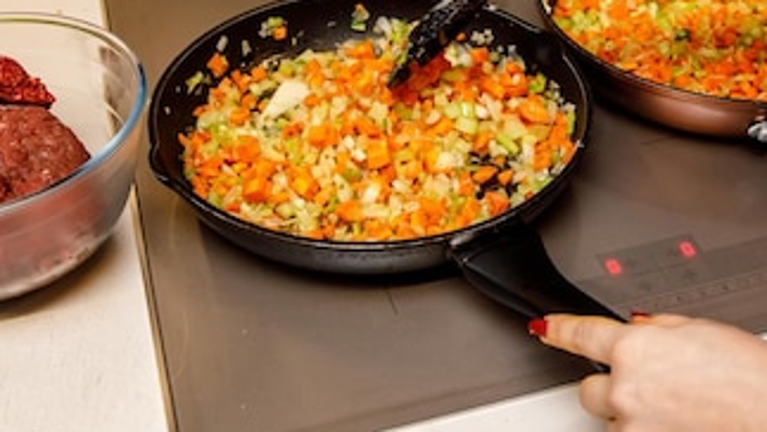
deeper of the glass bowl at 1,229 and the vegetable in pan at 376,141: the vegetable in pan
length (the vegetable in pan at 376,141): 26.5cm
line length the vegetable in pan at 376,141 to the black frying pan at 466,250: 15.1cm
